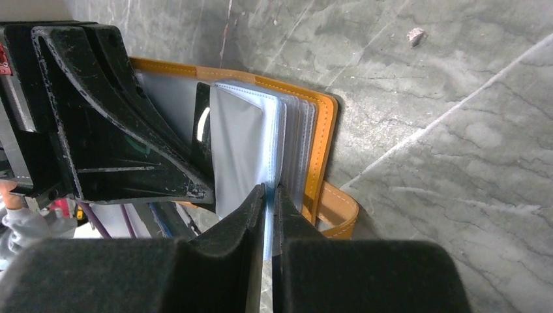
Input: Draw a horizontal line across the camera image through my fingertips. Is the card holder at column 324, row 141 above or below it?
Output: Above.
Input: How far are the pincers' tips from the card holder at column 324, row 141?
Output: Roughly 3.9 centimeters.
